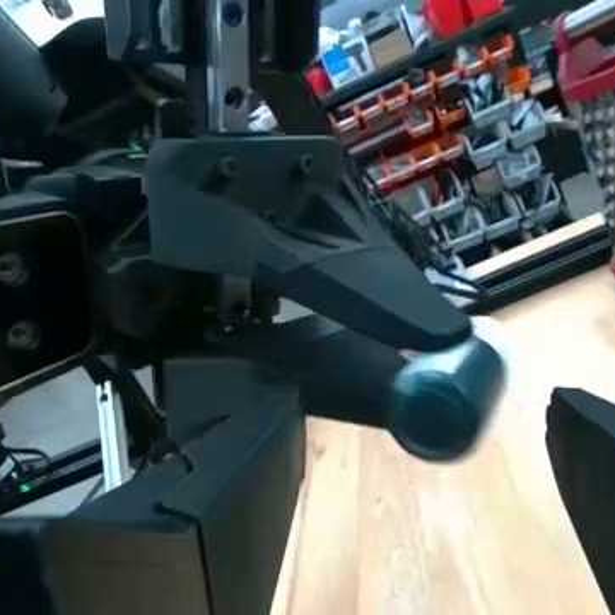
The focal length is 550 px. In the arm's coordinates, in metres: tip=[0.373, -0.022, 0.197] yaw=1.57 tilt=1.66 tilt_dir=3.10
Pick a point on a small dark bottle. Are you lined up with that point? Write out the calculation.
Small dark bottle: at (417, 397)
Going straight down, the gripper lands at: (423, 405)
Gap right in the image ≈ 0.000 m
Gap up in the image ≈ -0.005 m
Image right, in the arm's axes = (cos(yaw), sin(yaw)) = (cos(1.57), sin(1.57)) = (0.001, 1.000)
Image up, in the arm's axes = (-sin(yaw), cos(yaw)) = (-1.000, 0.001)
Move = gap right · image right + gap up · image up = 0.000 · (0.001, 1.000) + (-0.005) · (-1.000, 0.001) = (0.005, 0.000) m
New position = tip + move = (0.373, -0.022) + (0.005, 0.000) = (0.378, -0.022) m
Distance to move = √(0.005² + 0.000²) = 0.005 m
Lined up (within 0.02 m)? 0.005 < 0.02, so yes
